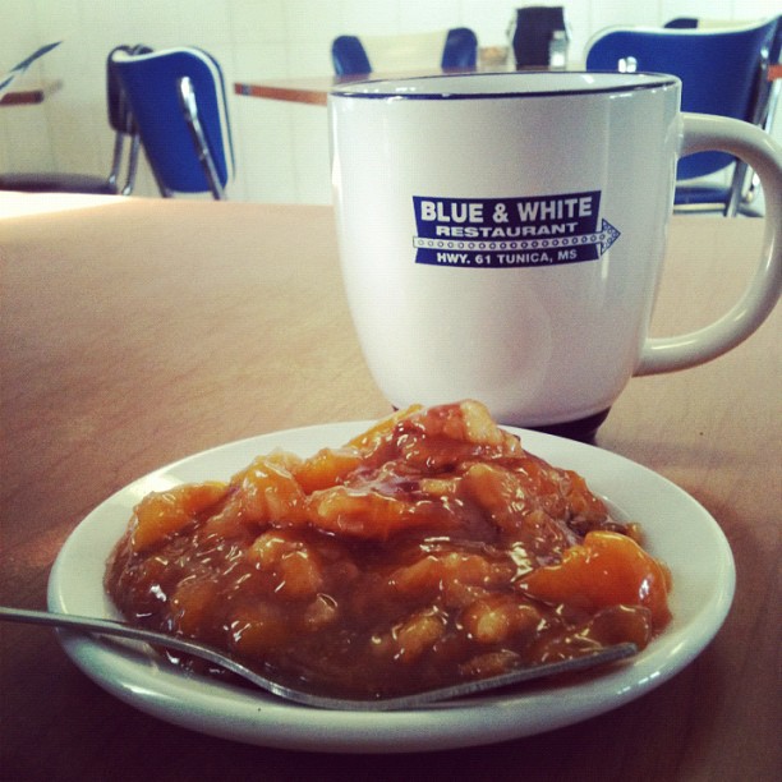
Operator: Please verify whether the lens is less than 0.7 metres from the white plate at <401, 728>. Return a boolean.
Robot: true
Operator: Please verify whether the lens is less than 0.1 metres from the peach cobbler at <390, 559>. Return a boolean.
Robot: false
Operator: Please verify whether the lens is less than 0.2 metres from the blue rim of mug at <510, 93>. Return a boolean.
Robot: false
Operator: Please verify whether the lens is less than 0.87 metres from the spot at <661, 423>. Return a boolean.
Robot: true
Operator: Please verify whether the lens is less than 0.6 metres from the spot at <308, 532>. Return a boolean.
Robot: true
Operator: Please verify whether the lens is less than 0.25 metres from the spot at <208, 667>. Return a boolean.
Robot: false
